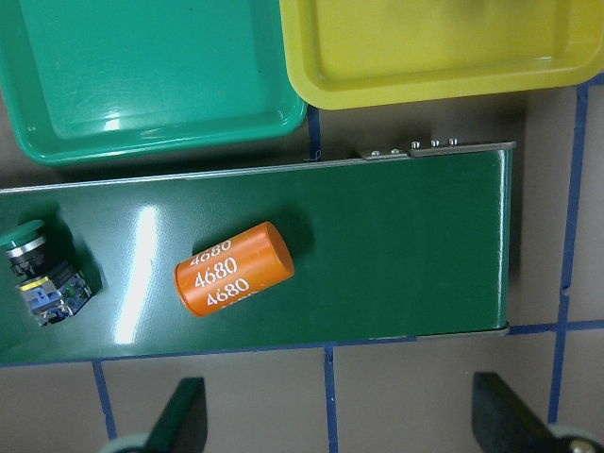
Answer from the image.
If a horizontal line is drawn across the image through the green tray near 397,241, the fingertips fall below it.
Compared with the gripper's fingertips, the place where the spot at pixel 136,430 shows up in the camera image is lower.
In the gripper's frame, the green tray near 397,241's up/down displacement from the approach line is 25 millimetres up.
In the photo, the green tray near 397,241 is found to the right of the gripper.
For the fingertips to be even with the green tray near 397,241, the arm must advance 193 millimetres.
